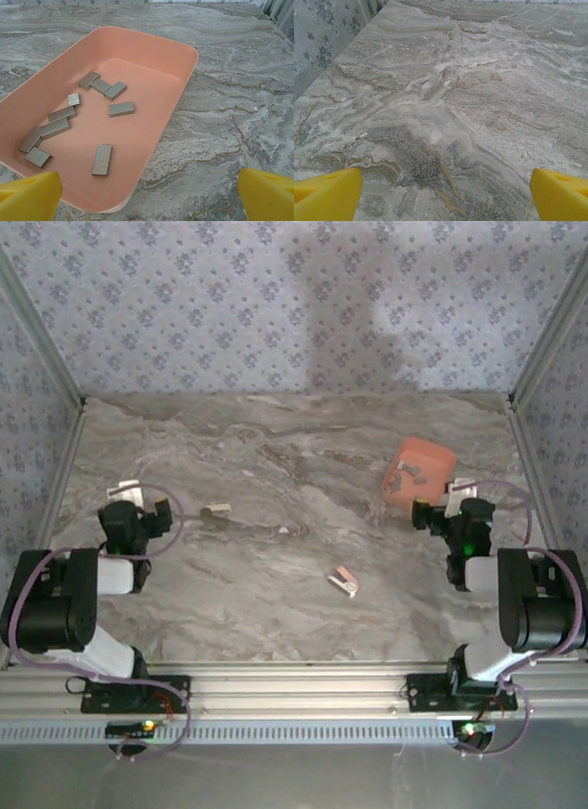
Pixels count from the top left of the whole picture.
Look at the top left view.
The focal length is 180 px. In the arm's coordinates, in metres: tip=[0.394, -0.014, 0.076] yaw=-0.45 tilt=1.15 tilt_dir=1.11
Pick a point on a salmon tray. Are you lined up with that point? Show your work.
Salmon tray: pixel (184, 46)
Going straight down, the gripper lands at: (149, 206)
Offset right in the image ≈ 0.041 m
Offset up in the image ≈ 0.147 m
Image right, in the arm's axes = (cos(yaw), sin(yaw)) = (cos(-0.45), sin(-0.45)) = (0.900, -0.435)
Image up, in the arm's axes = (-sin(yaw), cos(yaw)) = (0.435, 0.900)
Move = offset right × image right + offset up × image up = 0.041 × (0.900, -0.435) + 0.147 × (0.435, 0.900) = (0.101, 0.114) m
Goal = tip + move = (0.394, -0.014) + (0.101, 0.114) = (0.495, 0.100) m
Length of the move = √(0.101² + 0.114²) = 0.152 m
Lined up (within 0.02 m)? 0.152 ≥ 0.02, so no
